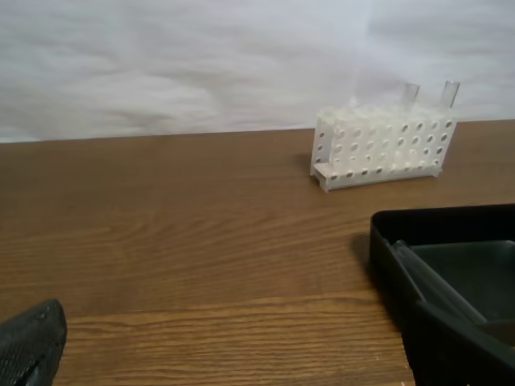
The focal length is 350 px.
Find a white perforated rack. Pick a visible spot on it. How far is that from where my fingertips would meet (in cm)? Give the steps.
Where the fingertips would meet: at (233, 322), depth: about 9.7 cm
White perforated rack: at (379, 144), depth: about 44.2 cm
Ahead = object depth - fingertip depth = 44.2 - 9.7 = 34.5 cm
Right of the fingertips: about 18.6 cm
Down from the fingertips: about -9.9 cm
Straight-line distance = sqrt(ahead^2 + right^2 + down^2) = sqrt(34.5^2 + 18.6^2 + (-9.9)^2) = 40.4 cm
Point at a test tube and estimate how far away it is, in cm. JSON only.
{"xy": [450, 90], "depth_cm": 61.5}
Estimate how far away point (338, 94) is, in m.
0.61
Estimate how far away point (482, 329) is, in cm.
25.1
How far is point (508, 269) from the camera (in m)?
0.34
